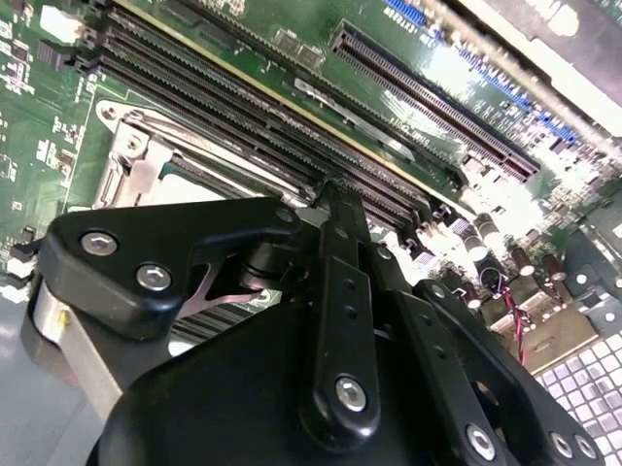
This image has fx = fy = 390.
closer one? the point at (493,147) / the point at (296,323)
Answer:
The point at (296,323), by the look of it.
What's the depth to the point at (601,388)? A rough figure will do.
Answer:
I'd estimate 15 cm.
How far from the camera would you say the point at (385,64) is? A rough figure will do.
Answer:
Close to 12 cm.
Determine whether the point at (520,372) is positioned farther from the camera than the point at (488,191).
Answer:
no
